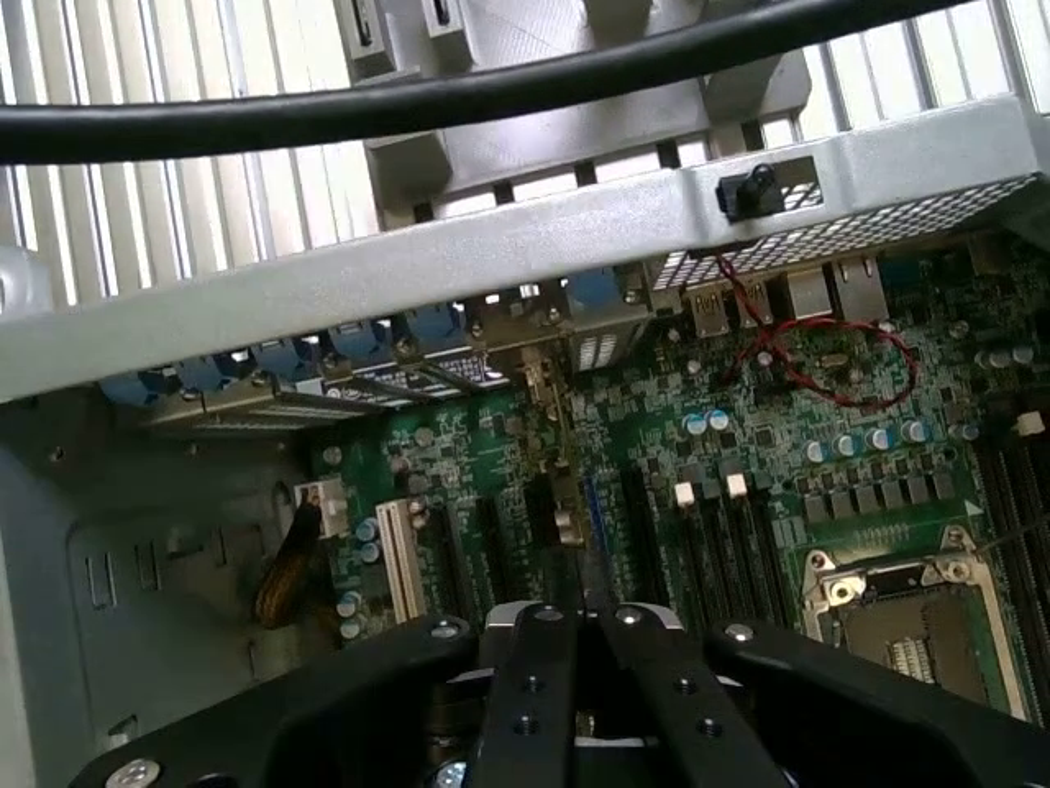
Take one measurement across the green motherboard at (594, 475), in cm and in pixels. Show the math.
Real size ≈ 29.9 cm
Opposite edges: (317, 473), (1039, 480)
Size in pixels = √((1039 − 317)² + (480 − 473)²) = 722 px
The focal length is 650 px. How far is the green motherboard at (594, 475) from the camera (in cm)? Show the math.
Distance from the camera = focal length × real size ÷ size in pixels = 650 × 29.9 ÷ 722 = 26.9 cm
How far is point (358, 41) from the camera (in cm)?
28.5
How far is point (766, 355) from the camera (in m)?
0.27
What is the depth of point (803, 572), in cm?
26.3
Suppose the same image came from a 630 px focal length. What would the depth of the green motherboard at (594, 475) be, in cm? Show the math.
Distance from the camera = focal length × real size ÷ size in pixels = 630 × 29.9 ÷ 722 = 26.1 cm
